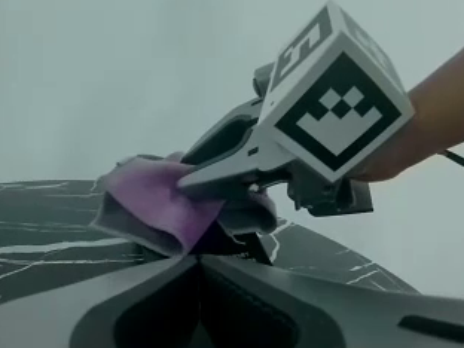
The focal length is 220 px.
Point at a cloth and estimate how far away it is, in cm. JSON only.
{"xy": [145, 210], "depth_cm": 21.0}
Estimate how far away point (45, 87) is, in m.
0.675
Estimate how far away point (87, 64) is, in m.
0.668
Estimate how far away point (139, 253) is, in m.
0.270
